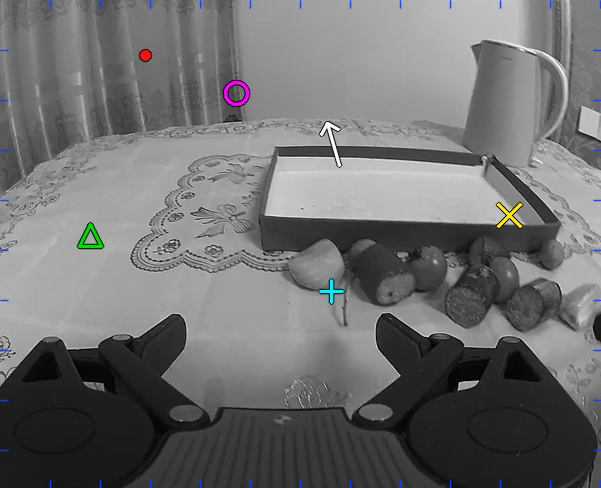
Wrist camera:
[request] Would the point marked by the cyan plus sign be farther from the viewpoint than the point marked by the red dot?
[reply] No.
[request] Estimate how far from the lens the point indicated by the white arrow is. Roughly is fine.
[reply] Roughly 64 cm.
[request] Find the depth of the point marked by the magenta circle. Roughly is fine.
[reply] Roughly 129 cm.
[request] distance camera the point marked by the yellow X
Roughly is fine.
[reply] Roughly 33 cm.
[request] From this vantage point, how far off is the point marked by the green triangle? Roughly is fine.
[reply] Roughly 30 cm.
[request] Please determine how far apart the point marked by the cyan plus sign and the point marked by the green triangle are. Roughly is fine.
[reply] Roughly 26 cm.
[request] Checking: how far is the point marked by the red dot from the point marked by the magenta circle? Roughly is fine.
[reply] Roughly 52 cm.
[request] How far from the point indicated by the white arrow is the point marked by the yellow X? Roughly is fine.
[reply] Roughly 42 cm.
